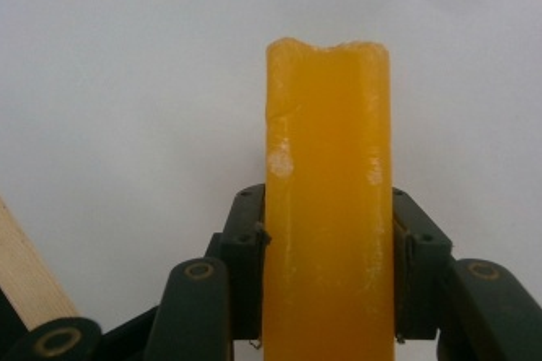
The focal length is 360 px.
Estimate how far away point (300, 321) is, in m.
0.082
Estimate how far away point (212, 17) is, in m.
0.194
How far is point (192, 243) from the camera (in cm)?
17.2
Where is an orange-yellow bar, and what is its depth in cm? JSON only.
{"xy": [329, 319], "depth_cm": 8.2}
